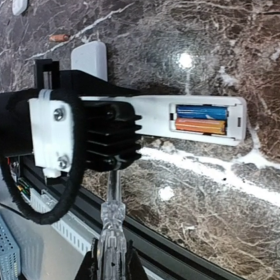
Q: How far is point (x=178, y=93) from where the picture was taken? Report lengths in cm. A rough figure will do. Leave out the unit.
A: 20
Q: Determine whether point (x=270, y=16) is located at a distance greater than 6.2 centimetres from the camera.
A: Yes.
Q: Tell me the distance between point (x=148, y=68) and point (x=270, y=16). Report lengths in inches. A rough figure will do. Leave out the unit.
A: 5
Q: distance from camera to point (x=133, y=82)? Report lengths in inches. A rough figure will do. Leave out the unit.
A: 9
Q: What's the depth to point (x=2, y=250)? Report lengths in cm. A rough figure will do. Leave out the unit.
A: 53
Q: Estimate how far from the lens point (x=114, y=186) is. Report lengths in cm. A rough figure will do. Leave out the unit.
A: 11
